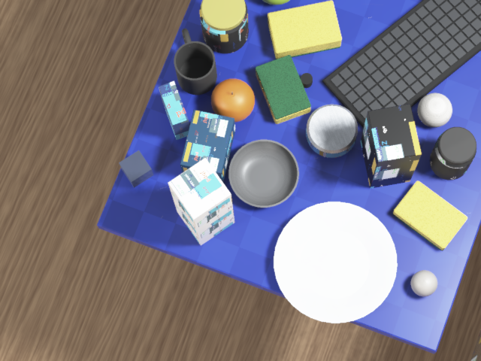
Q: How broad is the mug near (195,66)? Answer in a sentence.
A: The real width of the mug near (195,66) is roughly 0.07 meters.
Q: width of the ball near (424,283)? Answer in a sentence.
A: The width of the ball near (424,283) is 0.04 meters.
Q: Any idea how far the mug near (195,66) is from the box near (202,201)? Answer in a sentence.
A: Taking depth into account, the mug near (195,66) and the box near (202,201) are 0.34 meters apart.
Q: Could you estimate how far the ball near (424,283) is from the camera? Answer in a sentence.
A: The depth of the ball near (424,283) is 2.04 meters.
